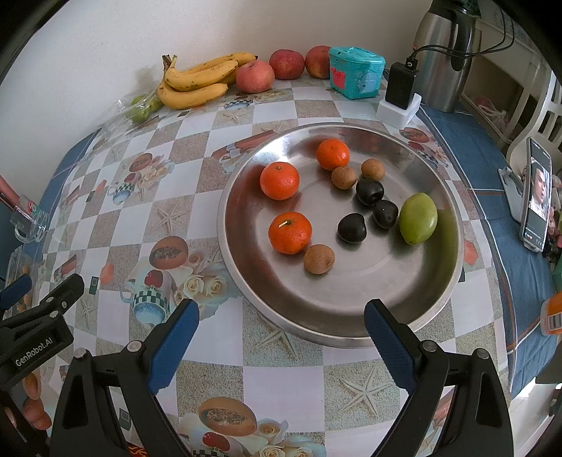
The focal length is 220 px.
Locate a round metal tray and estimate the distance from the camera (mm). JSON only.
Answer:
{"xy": [337, 327], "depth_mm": 149}

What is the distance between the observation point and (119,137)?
356 millimetres

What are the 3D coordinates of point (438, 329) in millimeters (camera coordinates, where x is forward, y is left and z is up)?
(148, -147, -81)

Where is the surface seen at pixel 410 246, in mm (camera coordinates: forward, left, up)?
(185, -129, -5)

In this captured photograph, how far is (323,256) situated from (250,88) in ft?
1.11

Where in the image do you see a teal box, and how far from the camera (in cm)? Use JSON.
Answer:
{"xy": [354, 72], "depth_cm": 25.0}

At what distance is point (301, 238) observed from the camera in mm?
177

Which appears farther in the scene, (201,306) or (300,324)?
(201,306)

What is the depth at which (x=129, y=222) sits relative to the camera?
0.24m

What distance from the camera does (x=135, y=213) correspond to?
248mm

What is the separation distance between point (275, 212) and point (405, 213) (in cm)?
12.8

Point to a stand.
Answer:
[512,192]

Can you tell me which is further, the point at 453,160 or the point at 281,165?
the point at 453,160

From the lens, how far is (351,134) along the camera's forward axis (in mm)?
224

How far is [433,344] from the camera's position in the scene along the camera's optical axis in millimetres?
63

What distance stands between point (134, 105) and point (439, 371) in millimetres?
573

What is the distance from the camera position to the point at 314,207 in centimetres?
21.6

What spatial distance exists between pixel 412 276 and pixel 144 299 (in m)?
0.27

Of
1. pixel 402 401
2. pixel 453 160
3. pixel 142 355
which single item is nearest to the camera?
pixel 142 355

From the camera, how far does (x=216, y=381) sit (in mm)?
154
